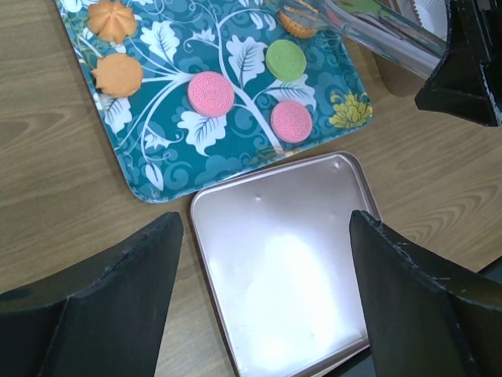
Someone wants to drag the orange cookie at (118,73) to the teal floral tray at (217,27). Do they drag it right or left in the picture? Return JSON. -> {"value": "right"}
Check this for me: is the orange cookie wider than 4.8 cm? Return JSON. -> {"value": false}
